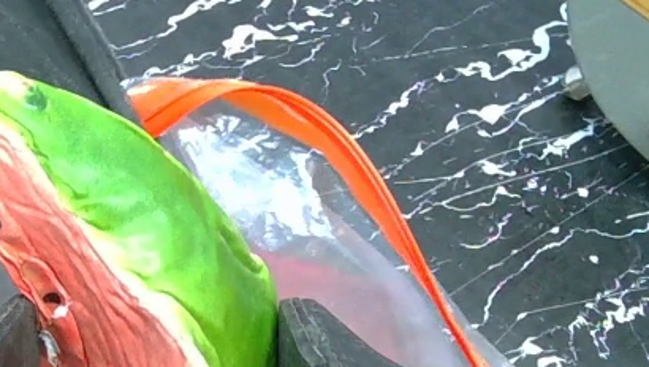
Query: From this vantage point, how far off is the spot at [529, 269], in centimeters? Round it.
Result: 42 cm
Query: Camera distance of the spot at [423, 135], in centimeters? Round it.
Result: 48 cm
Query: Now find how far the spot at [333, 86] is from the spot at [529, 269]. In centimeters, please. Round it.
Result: 18 cm
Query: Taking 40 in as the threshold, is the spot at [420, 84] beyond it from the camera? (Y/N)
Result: N
